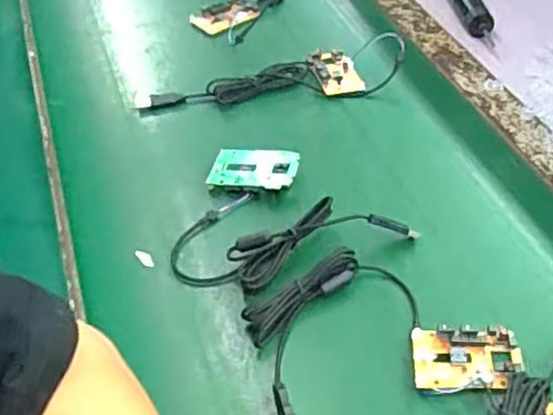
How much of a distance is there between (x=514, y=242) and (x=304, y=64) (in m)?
0.32

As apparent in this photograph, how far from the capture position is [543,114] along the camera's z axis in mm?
642

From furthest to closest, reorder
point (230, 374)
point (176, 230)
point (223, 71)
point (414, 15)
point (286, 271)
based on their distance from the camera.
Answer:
1. point (414, 15)
2. point (223, 71)
3. point (176, 230)
4. point (286, 271)
5. point (230, 374)

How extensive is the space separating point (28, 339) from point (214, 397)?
0.553ft

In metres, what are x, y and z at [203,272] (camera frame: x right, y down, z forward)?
(-0.055, 0.050, 0.531)

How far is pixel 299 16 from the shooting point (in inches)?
32.85

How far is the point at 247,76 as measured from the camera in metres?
0.71

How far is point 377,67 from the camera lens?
70.4cm

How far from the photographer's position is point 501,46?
0.77 m

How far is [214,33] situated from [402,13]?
0.24 metres

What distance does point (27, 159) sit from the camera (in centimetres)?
66.5

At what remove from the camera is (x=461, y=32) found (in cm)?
78.2

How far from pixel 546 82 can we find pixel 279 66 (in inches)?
12.03

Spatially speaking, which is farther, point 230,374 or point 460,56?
point 460,56

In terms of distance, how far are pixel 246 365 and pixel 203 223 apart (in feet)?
0.48

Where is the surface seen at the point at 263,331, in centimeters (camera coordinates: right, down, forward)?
(-0.7, 9.0, 48.5)

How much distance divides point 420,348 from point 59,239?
315 mm

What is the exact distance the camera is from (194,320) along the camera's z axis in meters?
0.50

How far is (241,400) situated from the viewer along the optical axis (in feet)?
1.48

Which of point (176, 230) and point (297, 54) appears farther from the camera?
point (297, 54)

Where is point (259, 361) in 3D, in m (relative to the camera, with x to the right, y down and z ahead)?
(-0.010, 0.108, 0.472)

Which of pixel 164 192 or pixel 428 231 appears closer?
pixel 428 231

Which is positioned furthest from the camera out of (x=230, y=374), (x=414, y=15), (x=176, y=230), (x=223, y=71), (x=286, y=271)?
(x=414, y=15)
